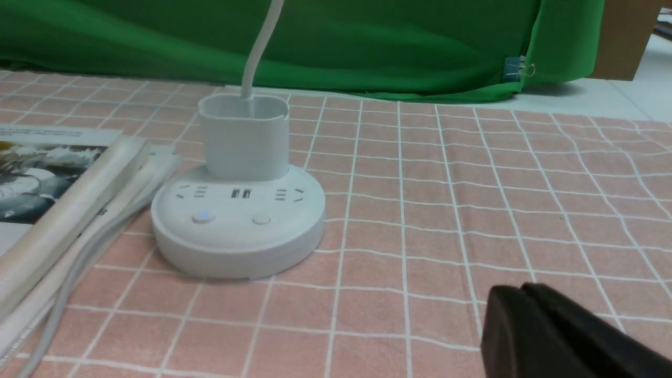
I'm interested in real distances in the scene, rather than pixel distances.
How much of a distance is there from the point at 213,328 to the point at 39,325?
0.342 ft

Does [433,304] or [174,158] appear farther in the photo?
[174,158]

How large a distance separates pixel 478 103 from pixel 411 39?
120 mm

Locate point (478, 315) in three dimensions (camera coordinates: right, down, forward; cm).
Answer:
(8.9, 7.9, 32.0)

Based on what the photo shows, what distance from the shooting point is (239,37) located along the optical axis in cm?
62.4

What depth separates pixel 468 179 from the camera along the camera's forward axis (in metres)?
0.464

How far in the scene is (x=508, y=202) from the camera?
0.436 m

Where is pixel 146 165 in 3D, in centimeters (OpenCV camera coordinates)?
(-18.2, -2.9, 43.6)

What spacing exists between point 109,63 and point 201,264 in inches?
17.33

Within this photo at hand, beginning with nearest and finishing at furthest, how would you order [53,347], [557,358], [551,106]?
[557,358]
[53,347]
[551,106]

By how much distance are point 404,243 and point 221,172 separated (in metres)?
0.158

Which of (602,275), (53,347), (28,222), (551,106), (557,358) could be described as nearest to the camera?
(557,358)

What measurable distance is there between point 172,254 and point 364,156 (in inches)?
8.94

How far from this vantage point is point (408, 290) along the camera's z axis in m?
0.335

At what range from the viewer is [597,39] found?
0.636 meters

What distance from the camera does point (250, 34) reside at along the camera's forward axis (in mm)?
621

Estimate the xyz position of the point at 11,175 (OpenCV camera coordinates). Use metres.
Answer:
(-0.254, -0.017, 0.363)

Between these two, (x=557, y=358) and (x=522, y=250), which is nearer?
(x=557, y=358)

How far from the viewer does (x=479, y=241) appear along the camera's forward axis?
0.386 meters

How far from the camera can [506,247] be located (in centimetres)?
38.2

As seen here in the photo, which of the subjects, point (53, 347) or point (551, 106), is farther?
point (551, 106)

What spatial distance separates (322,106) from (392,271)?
0.994 ft

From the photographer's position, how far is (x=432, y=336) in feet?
0.994
